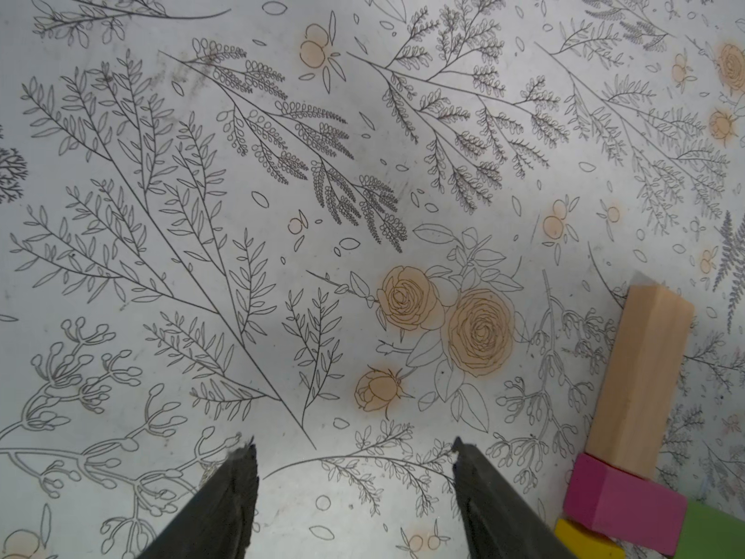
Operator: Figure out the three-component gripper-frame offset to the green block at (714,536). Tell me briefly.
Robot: You'd move 19.6 centimeters right, 10.2 centimeters down and 2.9 centimeters forward.
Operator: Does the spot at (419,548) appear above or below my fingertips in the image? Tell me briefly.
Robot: In the image, the spot at (419,548) is below the fingertips.
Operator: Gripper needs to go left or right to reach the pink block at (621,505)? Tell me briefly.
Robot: Right.
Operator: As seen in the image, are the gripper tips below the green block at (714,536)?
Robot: No.
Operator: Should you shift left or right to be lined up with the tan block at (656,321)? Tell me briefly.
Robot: It's right for the tan block at (656,321).
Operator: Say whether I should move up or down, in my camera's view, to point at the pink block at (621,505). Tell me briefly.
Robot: Looks like down.
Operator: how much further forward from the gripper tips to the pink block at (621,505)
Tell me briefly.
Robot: Roughly 2.5 centimeters.
